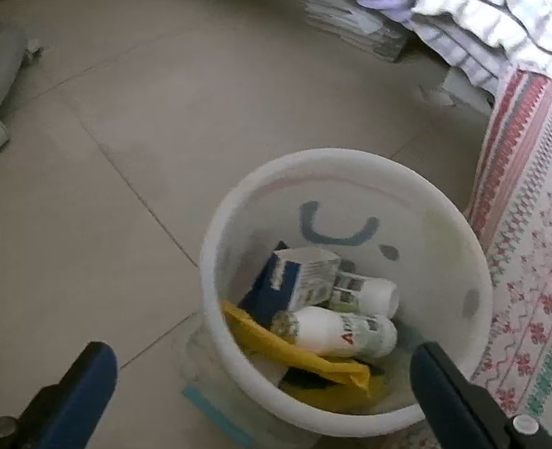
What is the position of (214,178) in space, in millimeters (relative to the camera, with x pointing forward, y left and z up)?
(605, 99, 75)

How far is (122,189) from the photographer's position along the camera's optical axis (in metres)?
0.571

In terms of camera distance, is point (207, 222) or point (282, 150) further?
point (282, 150)

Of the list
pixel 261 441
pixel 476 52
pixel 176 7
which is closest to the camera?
pixel 261 441

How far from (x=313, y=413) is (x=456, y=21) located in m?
0.477

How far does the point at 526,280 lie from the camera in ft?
0.724

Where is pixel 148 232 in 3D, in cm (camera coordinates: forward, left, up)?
(54.0, 18.9, -1.0)

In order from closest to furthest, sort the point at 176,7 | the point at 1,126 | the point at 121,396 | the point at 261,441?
the point at 261,441 → the point at 121,396 → the point at 1,126 → the point at 176,7

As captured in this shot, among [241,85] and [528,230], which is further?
[241,85]

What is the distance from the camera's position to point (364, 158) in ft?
0.853

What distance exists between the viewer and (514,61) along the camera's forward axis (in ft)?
1.251

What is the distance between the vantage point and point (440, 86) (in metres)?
0.850

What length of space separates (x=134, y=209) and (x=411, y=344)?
17.41 inches

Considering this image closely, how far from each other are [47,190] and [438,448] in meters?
0.634

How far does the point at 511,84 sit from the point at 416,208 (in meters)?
0.259

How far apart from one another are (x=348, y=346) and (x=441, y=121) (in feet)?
2.263

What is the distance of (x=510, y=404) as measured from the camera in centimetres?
17.4

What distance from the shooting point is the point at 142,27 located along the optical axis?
2.670ft

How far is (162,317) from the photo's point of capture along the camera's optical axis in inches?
18.87

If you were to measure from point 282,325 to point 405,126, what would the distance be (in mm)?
629

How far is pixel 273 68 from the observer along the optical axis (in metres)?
0.773

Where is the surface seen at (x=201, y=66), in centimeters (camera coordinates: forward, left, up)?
(74.9, 15.5, 33.7)

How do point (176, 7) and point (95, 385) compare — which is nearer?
point (95, 385)
